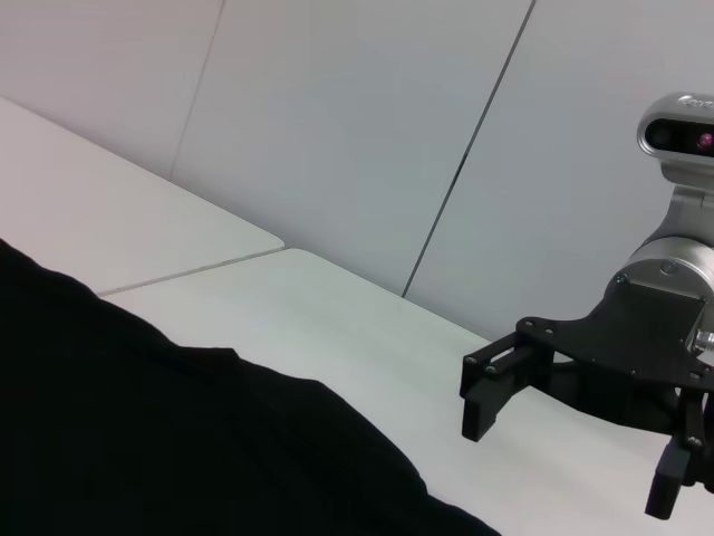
- point (116, 268) vs point (280, 182) closest: Point (116, 268)
- farther one between point (94, 150) and point (19, 332): Point (94, 150)
- point (649, 414)/point (657, 93) farther from lens: Point (657, 93)
- depth at point (573, 25): 808 mm
